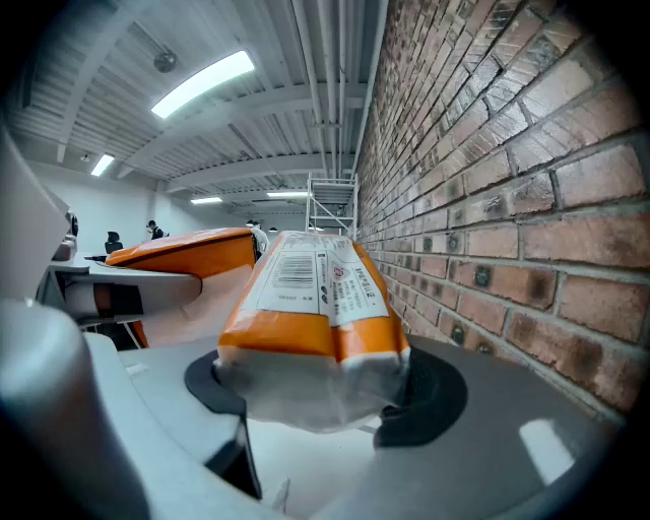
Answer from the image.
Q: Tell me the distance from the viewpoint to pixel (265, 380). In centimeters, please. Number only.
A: 4.6
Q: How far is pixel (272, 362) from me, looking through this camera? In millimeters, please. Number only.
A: 47
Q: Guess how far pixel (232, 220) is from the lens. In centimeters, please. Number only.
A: 542.4
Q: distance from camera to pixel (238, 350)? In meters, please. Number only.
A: 0.047
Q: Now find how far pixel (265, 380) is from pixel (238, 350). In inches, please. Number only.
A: 0.6
